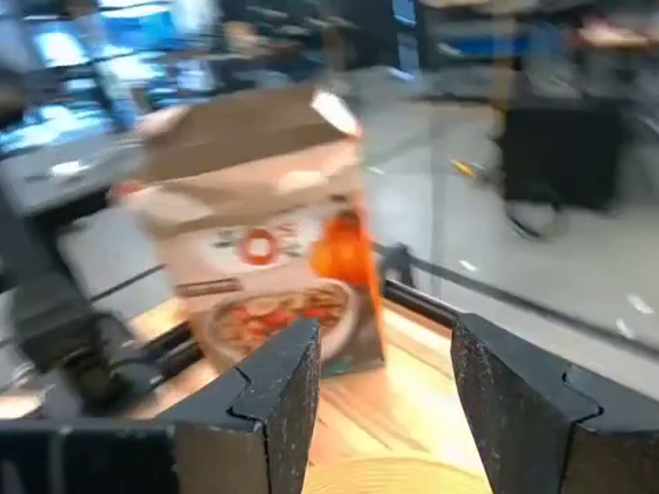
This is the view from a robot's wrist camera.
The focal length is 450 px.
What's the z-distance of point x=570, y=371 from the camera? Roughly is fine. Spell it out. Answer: Seventy-one millimetres
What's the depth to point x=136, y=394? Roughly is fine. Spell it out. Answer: Five hundred fifty-eight millimetres
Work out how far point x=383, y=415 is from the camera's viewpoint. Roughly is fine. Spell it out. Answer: Four hundred seventy-eight millimetres
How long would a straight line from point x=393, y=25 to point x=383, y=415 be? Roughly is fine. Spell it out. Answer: Five thousand one hundred thirty-two millimetres
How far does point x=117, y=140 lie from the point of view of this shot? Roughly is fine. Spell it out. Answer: One thousand one hundred eighty-eight millimetres
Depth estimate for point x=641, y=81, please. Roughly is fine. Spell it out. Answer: Two thousand two hundred twenty millimetres
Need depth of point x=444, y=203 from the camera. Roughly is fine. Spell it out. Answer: Two thousand seven hundred sixty millimetres
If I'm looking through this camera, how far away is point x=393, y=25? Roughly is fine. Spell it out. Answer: Four thousand eight hundred forty-three millimetres
